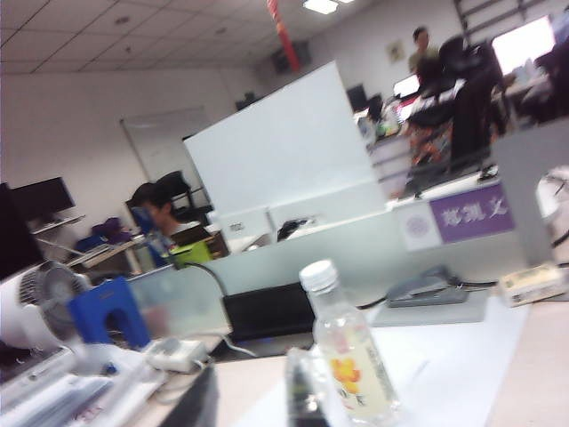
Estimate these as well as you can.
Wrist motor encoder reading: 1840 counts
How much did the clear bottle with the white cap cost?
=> The photo can't tell us what the bottle cost.
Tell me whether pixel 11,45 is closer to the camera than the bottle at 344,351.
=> No
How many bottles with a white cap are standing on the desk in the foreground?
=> There is one bottle with a white cap.
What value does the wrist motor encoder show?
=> The wrist motor encoder shows 1840 counts.
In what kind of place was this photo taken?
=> An office with desks
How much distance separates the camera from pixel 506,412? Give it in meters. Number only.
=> 0.423
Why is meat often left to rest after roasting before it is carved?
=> Resting helps the meat keep more of its juices when it is cut.
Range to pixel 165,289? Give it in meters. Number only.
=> 1.005
